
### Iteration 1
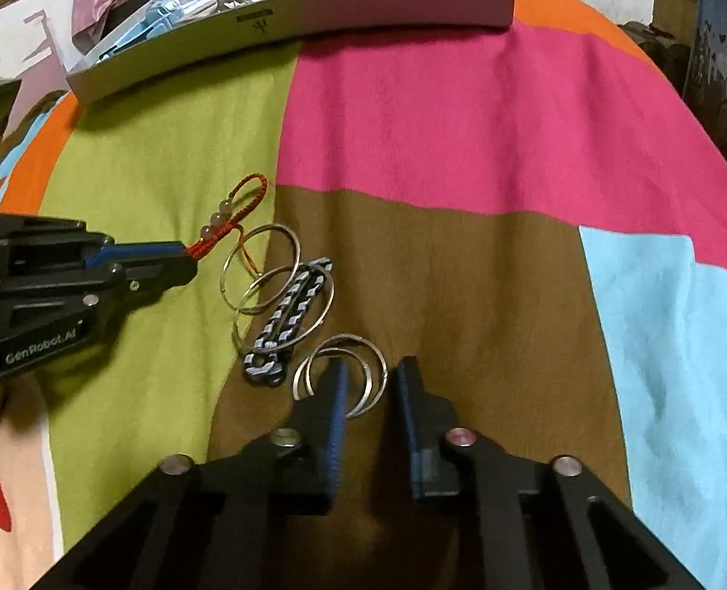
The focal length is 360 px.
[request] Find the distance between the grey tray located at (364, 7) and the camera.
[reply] 16.2 centimeters.
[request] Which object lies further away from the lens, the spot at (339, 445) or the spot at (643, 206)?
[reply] The spot at (643, 206).

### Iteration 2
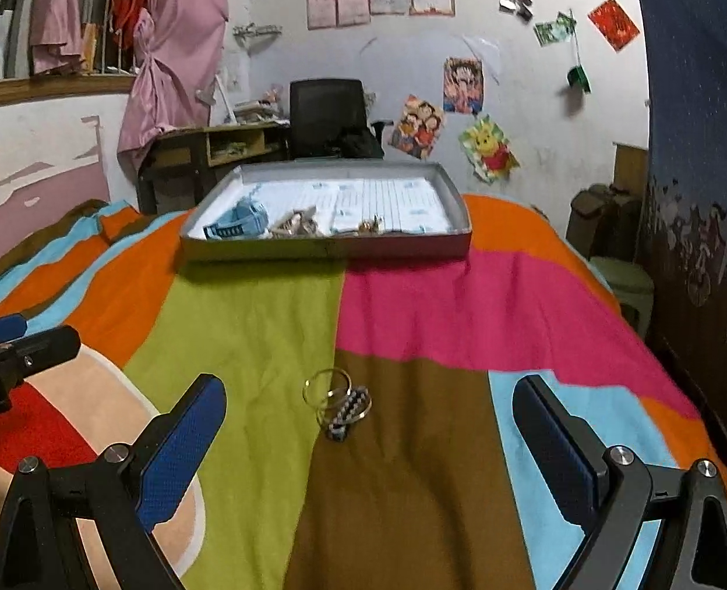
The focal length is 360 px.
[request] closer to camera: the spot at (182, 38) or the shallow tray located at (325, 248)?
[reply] The shallow tray located at (325, 248).
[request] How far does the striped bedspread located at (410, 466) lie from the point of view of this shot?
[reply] 22.7 centimeters.
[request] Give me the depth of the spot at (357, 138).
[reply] 168.8 centimeters.
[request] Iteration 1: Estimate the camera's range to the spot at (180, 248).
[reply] 15.9 centimeters.
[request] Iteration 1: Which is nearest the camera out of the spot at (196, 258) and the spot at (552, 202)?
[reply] The spot at (552, 202).
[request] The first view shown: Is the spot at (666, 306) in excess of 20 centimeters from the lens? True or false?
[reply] False.
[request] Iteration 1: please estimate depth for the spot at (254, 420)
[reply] 11.4 centimeters.
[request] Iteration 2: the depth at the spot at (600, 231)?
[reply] 111.8 centimeters.
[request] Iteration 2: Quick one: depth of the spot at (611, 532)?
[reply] 4.4 centimeters.
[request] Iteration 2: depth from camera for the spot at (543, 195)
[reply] 208.7 centimeters.
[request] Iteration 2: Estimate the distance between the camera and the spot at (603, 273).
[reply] 94.6 centimeters.
